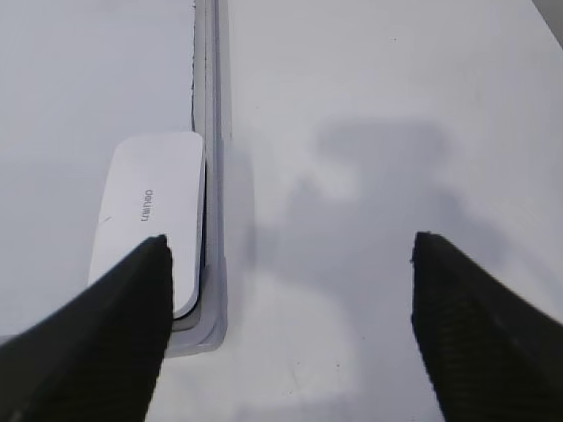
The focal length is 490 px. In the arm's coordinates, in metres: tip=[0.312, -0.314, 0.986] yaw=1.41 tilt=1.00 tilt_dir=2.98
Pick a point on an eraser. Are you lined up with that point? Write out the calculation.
Eraser: pixel (150, 216)
Spot straight below the gripper: (287, 383)
Offset right in the picture: about -0.079 m
Offset up in the picture: about 0.089 m
Picture right, in the arm's axes = (cos(yaw), sin(yaw)) = (cos(1.41), sin(1.41)) = (0.160, 0.987)
Picture up, in the arm's axes = (-sin(yaw), cos(yaw)) = (-0.987, 0.160)
Move = offset right * picture right + offset up * picture up = -0.079 * (0.160, 0.987) + 0.089 * (-0.987, 0.160) = (-0.100, -0.064) m
New position = tip + move = (0.312, -0.314) + (-0.100, -0.064) = (0.212, -0.378) m
Length of the move = sqrt((-0.100)^2 + (-0.064)^2) = 0.119 m
Lined up (within 0.02 m)? 0.119 >= 0.02, so no
